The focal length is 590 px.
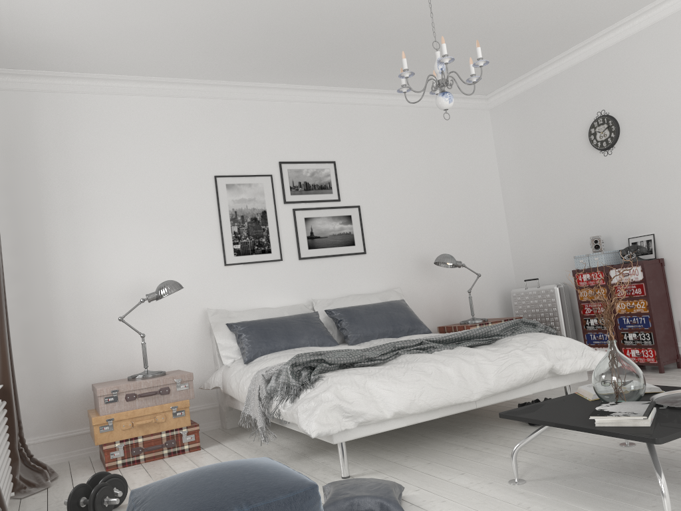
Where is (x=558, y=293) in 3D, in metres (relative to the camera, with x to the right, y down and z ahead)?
(2.15, 0.37, 5.81)

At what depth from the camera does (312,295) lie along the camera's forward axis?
5532mm

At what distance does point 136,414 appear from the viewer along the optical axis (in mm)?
4053

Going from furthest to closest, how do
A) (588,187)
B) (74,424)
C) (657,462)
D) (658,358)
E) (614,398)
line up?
(588,187), (658,358), (74,424), (614,398), (657,462)

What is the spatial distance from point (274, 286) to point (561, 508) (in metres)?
3.46

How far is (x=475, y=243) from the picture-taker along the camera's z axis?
6472mm

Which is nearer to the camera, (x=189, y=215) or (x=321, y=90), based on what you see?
(x=189, y=215)

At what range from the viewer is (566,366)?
3629 mm

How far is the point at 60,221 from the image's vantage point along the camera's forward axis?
15.3 feet

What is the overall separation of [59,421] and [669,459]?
406cm

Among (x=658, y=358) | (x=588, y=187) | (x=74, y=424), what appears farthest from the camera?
(x=588, y=187)

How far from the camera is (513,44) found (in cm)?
535

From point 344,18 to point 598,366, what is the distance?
314cm

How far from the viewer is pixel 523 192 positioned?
644 centimetres

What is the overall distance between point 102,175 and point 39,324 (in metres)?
1.27

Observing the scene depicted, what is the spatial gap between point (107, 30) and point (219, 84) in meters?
1.27

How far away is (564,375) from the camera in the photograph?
3748 millimetres

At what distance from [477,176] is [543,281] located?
53.2 inches

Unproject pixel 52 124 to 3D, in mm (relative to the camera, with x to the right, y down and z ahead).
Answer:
(-2308, -1046, 4722)

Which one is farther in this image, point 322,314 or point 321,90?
point 321,90

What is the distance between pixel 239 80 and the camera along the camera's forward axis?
211 inches

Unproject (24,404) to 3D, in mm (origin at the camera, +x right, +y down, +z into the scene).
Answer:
(-2353, 1111, 4389)

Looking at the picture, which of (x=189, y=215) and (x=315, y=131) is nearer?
(x=189, y=215)
